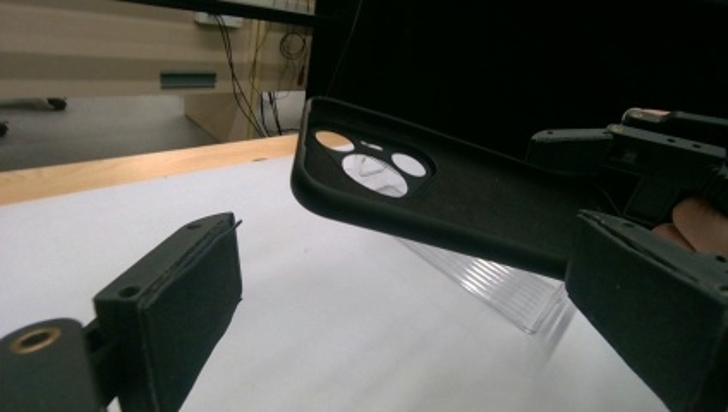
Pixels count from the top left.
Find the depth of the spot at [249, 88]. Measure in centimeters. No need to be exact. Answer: Close to 161 cm.
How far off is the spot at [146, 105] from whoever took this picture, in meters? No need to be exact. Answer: Estimated at 2.05 m.
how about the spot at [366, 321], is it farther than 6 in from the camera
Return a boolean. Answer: true
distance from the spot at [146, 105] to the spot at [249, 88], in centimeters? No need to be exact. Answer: It's about 83 cm.
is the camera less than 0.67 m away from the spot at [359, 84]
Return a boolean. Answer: false
